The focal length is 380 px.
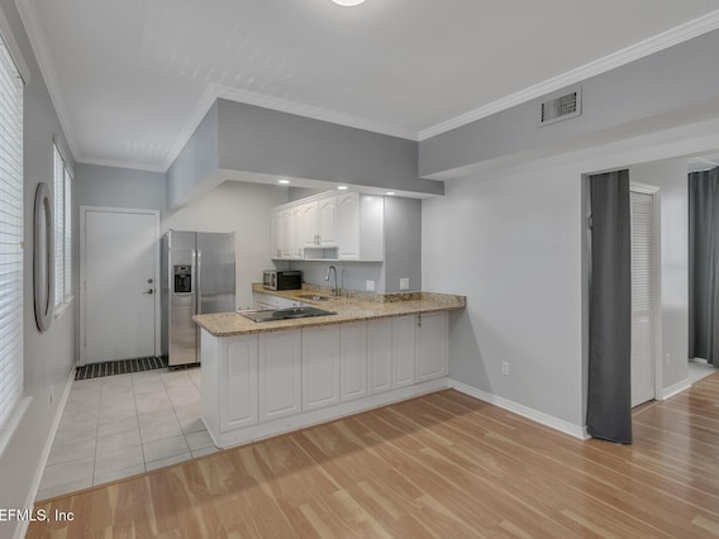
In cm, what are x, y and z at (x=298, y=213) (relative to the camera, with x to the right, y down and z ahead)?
(-89, -80, 545)

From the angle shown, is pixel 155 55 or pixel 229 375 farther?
pixel 229 375

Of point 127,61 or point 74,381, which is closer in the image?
point 127,61

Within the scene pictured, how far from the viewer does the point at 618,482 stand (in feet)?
8.55

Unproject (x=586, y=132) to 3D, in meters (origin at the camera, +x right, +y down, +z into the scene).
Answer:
(1.55, -0.94, 2.72)

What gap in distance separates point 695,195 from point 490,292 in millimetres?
3669

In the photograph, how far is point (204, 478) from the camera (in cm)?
252

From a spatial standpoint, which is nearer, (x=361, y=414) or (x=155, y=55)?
(x=155, y=55)

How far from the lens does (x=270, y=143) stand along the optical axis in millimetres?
3109

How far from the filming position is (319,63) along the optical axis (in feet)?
8.37

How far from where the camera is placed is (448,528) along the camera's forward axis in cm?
215

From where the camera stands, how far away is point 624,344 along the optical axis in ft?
10.3

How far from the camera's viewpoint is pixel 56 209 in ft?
10.8

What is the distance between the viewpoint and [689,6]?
6.87 feet

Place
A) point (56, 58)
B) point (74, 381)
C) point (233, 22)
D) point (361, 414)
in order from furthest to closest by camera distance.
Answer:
point (74, 381) > point (361, 414) > point (56, 58) > point (233, 22)

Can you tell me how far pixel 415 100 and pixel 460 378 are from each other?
9.50 ft

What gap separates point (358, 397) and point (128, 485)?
1945 mm

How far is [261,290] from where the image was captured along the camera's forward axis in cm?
605

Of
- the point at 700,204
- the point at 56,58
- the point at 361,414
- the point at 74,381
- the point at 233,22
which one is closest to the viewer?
the point at 233,22

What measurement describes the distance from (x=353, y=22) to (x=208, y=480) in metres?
2.96

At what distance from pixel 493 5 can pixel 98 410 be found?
447cm

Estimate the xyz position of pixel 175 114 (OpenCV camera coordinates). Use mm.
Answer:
(-1668, -1400, 3397)

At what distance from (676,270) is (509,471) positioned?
3.16m
